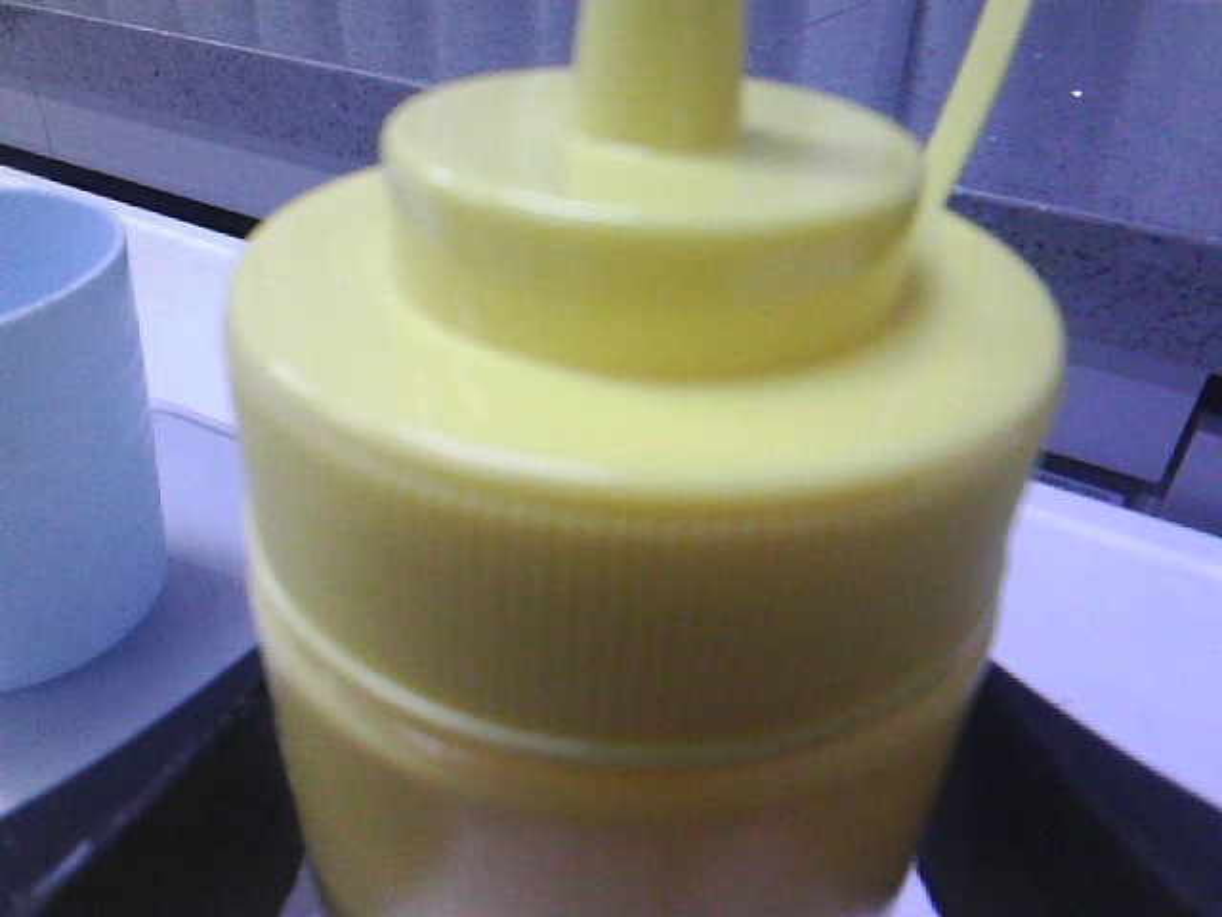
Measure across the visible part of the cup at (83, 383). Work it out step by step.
Physical span ≈ 9.4 cm
Endpoints: (83, 203), (83, 663)
Span in the image = 663 - 203 = 460 px
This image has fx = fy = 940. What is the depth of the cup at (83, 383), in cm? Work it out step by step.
Depth = focal length · physical span / span in the image = 940 · 9.4 / 460 = 19.2 cm
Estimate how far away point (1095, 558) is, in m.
0.300
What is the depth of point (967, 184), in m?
0.304
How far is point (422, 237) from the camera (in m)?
0.063
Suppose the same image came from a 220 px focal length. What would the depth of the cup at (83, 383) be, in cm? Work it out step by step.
Depth = focal length · physical span / span in the image = 220 · 9.4 / 460 = 4.5 cm
